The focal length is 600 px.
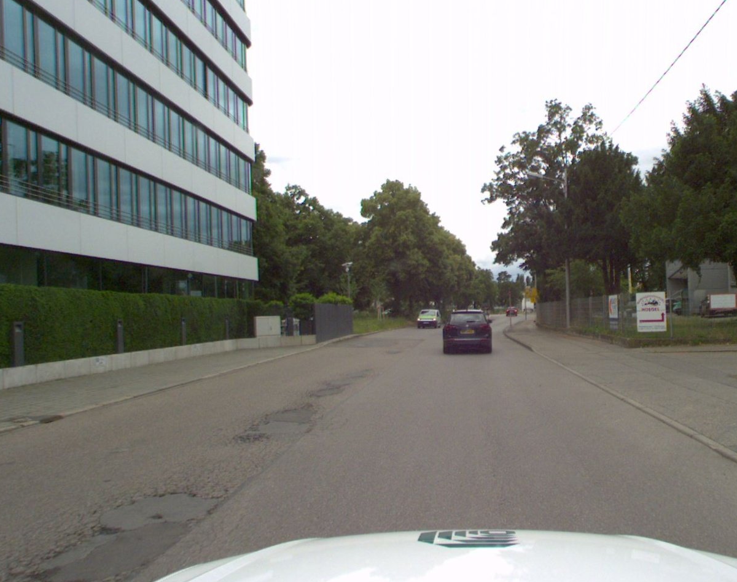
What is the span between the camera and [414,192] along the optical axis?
71.6 meters

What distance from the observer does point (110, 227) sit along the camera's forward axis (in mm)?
22373

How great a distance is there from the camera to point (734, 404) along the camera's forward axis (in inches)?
312

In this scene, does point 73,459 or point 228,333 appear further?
point 228,333

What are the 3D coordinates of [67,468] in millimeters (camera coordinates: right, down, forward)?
(-3030, 1819, 6674)

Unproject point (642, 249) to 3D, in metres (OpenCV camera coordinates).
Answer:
(9.94, -1.51, 20.27)

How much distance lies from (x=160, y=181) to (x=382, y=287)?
3380 centimetres

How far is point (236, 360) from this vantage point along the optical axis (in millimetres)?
21325

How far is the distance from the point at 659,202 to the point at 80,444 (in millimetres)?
18304

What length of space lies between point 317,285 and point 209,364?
4212 cm

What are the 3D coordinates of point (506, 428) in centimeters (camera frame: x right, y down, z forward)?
(179, 174, 738)

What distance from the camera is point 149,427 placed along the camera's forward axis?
9.07 m

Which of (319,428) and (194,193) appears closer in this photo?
(319,428)

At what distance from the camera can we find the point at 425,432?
738 centimetres

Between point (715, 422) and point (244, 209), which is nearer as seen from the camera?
point (715, 422)

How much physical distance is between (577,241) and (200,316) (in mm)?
16649

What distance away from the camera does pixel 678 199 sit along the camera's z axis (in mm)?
18927

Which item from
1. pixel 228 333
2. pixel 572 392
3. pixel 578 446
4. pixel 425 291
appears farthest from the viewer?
pixel 425 291

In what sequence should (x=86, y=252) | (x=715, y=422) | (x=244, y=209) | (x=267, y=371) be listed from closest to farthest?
1. (x=715, y=422)
2. (x=267, y=371)
3. (x=86, y=252)
4. (x=244, y=209)

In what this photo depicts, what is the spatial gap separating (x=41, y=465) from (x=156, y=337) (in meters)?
14.1

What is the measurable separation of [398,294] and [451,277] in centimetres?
1423

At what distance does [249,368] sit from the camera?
1849cm

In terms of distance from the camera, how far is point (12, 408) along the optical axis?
448 inches
